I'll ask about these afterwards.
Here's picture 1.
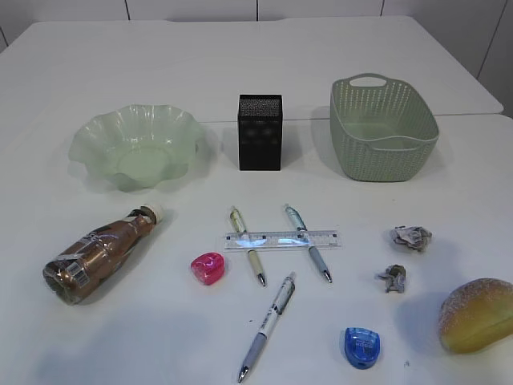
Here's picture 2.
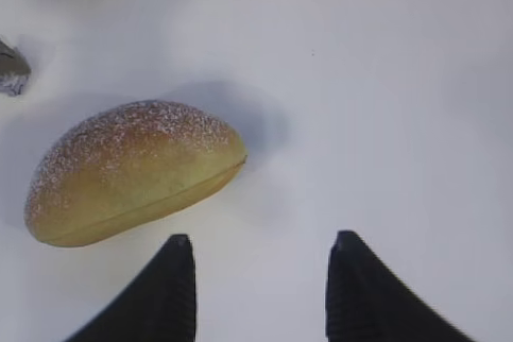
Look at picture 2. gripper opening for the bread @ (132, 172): 6 cm.
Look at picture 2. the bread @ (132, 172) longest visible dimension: 11 cm.
